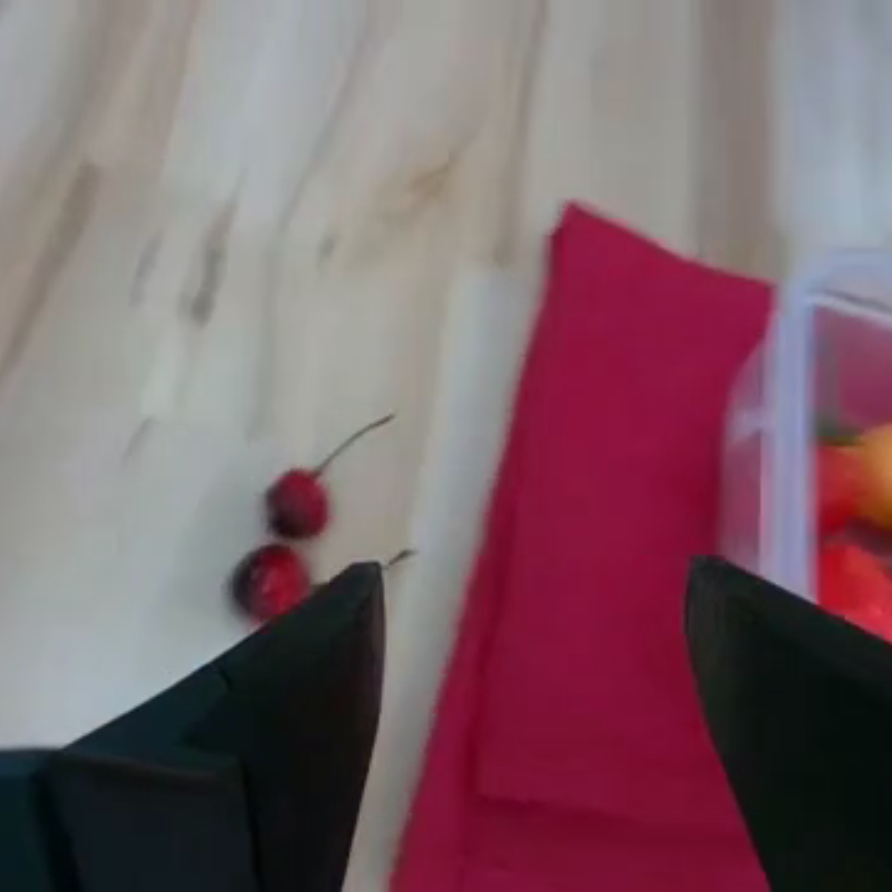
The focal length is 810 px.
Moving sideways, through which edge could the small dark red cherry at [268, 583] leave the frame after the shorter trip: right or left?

Left.

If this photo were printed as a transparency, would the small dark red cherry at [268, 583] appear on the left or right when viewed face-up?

Left.

